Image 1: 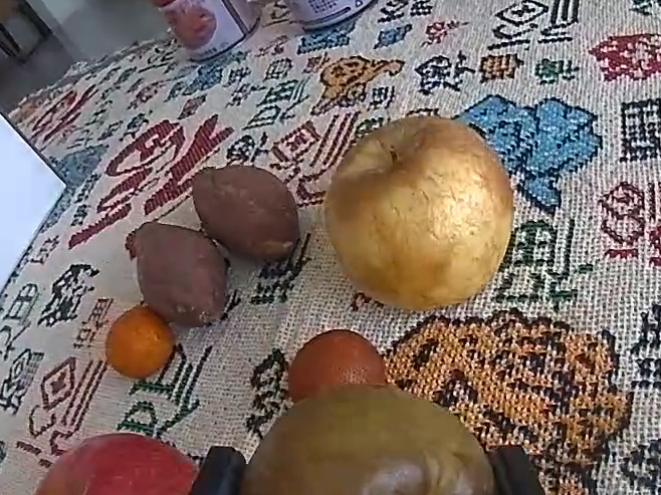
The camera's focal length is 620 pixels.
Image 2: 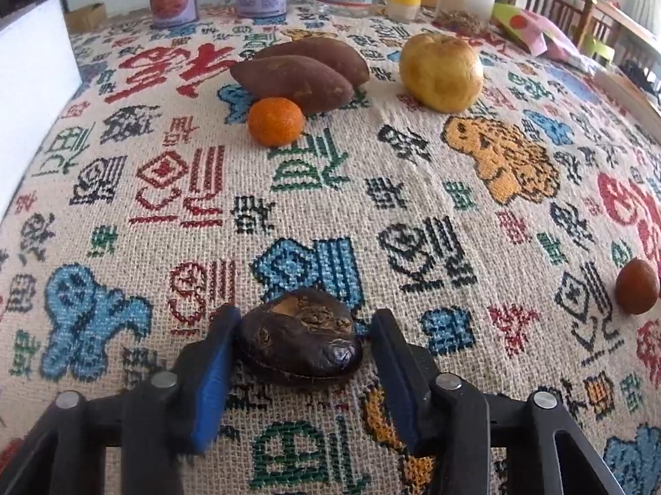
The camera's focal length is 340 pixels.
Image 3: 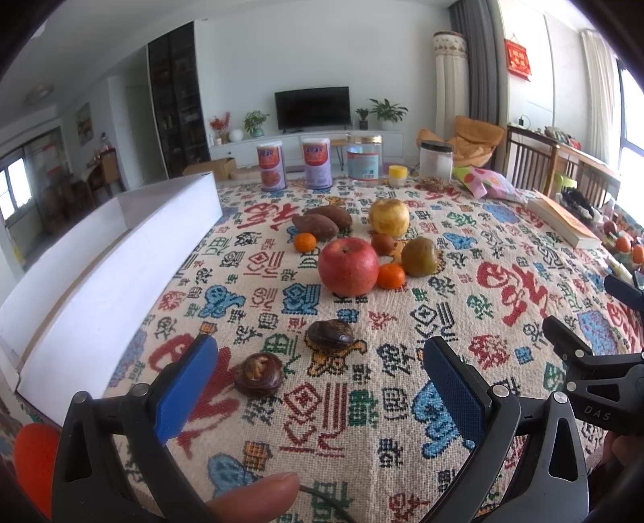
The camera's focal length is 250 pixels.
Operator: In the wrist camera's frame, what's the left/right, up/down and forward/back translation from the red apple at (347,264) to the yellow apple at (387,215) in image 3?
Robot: 71 mm to the right, 72 mm up, 100 mm forward
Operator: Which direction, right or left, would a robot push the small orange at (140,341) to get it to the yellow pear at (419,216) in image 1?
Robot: right
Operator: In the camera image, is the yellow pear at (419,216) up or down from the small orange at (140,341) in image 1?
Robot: up
